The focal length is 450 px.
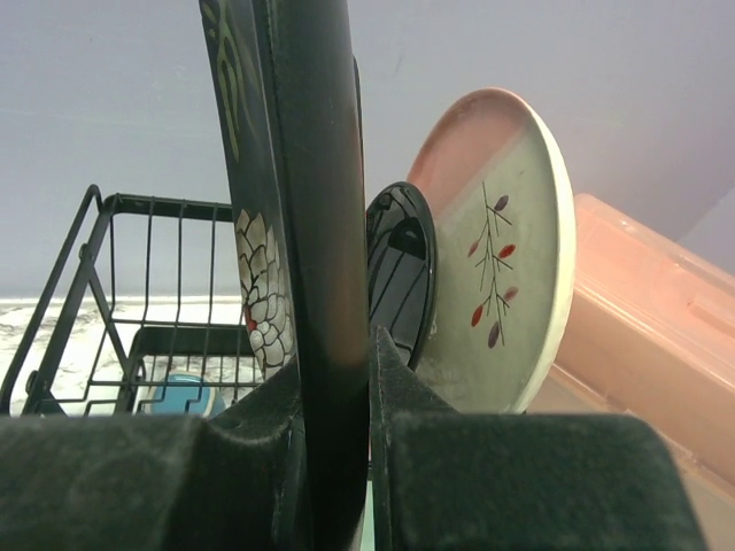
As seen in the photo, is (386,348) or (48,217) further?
(48,217)

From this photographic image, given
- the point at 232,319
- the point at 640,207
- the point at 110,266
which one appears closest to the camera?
the point at 110,266

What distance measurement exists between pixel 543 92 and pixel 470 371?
359 millimetres

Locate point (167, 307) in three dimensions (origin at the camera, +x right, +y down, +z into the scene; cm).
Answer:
(-25.6, 3.7, 56.4)

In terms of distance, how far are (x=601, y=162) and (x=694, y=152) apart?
13.2 cm

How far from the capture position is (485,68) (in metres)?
0.437

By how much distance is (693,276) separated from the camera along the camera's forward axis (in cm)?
49.7

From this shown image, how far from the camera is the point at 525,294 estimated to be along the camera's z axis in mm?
206

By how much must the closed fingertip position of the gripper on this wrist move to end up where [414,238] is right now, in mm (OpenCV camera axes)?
(32, -43, 122)

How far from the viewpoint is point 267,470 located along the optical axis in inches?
2.11

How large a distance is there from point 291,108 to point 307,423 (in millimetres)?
55

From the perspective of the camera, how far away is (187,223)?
507mm

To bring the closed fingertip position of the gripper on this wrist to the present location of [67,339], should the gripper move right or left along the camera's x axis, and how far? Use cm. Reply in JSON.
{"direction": "left", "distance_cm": 16.7}

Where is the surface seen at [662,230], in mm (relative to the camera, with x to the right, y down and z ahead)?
(453, -74, 693)

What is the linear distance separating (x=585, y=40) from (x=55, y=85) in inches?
18.93

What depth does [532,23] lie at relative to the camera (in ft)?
1.352

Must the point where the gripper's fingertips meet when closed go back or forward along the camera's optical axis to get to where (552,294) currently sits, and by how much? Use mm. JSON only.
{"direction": "forward", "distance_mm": 40}

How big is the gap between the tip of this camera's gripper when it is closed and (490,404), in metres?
0.106

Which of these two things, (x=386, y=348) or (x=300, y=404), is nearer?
(x=300, y=404)

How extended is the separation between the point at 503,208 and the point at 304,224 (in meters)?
0.178

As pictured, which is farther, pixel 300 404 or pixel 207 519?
pixel 300 404

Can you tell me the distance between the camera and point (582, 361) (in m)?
0.471

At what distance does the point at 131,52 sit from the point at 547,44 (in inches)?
14.71

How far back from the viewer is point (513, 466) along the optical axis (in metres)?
0.032

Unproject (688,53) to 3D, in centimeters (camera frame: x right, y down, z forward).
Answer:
(33.4, -23.6, 46.8)

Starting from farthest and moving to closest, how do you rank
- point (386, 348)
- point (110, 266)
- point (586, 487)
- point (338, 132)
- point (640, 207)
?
point (640, 207) > point (110, 266) > point (386, 348) > point (338, 132) > point (586, 487)

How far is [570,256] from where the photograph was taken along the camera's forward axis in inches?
7.44
